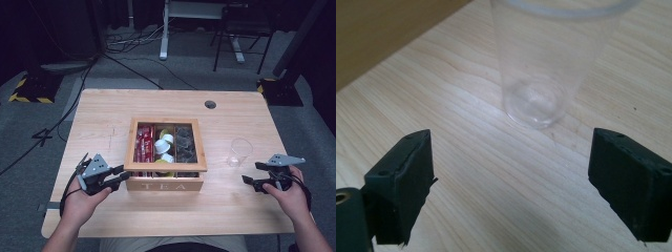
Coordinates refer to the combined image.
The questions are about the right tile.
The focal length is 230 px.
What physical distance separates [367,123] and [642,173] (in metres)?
0.172

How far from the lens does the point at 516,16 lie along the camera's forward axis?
3.50 inches

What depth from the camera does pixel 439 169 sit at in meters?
0.148

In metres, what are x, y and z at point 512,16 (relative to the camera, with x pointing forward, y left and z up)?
(0.091, -0.003, 0.044)

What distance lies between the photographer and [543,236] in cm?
12.9

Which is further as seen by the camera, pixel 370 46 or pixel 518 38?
pixel 370 46

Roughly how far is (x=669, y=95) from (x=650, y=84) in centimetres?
1.6

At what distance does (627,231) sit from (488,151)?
0.307ft

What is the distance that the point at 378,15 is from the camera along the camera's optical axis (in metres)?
0.173

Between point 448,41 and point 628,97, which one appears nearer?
point 628,97

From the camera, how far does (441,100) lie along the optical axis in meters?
0.177

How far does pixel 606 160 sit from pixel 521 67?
0.059 meters

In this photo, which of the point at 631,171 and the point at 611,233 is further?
the point at 611,233

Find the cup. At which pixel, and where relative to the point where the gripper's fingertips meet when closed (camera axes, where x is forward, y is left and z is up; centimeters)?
[542, 63], offset (-0.5, -1.5, 3.8)

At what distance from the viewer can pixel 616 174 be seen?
8.4 cm

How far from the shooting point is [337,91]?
0.177 metres

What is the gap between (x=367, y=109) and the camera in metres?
0.170

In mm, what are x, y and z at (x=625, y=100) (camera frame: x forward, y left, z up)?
(181, -93, 20)
